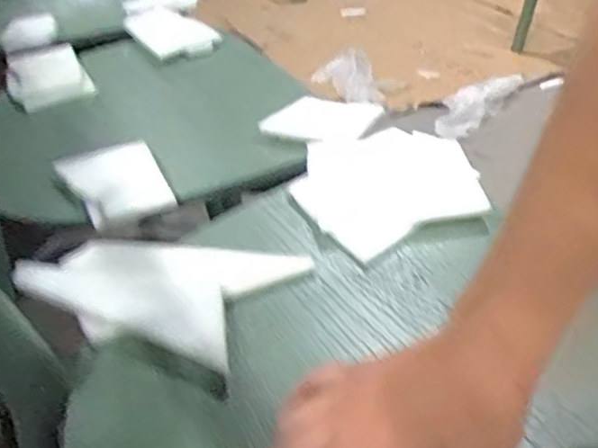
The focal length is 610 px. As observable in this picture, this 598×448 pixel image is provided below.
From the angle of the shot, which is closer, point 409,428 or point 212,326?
point 409,428

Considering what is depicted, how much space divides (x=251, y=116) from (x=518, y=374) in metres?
0.809

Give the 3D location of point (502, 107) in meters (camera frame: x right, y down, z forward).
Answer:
(0.576, -0.331, 1.722)

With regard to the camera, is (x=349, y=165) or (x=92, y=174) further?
(x=92, y=174)

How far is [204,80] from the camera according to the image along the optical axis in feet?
3.048

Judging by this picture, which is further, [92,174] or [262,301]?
[92,174]

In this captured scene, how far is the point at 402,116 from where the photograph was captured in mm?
1726

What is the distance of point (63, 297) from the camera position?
47.6 cm

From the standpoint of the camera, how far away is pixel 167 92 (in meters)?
0.890

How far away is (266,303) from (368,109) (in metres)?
0.281

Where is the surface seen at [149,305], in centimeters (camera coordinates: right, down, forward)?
(-11.7, 6.4, 48.7)

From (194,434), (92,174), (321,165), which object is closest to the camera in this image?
(194,434)

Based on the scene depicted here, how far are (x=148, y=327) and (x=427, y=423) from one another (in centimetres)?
25.6

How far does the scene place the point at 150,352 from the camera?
1.505 feet

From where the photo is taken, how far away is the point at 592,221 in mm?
294

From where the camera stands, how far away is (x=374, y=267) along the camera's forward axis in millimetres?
519

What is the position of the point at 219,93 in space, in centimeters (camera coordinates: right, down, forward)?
(-12.4, -20.4, 96.2)

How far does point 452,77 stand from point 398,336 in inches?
67.51

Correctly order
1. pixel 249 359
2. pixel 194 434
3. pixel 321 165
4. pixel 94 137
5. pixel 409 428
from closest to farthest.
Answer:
1. pixel 409 428
2. pixel 194 434
3. pixel 249 359
4. pixel 321 165
5. pixel 94 137

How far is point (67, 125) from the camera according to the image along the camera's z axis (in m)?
0.810

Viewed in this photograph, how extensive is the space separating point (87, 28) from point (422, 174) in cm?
74.3

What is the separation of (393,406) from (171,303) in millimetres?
244

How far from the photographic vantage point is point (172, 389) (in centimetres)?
43.8
